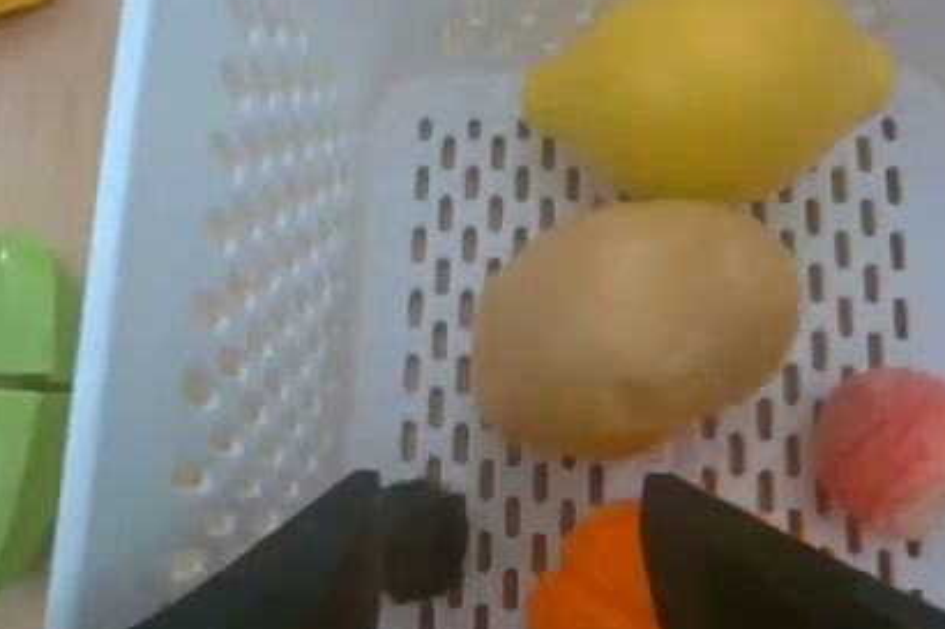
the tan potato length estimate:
60 millimetres
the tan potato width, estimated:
41 millimetres
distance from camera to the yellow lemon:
128 millimetres
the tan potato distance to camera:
123 millimetres
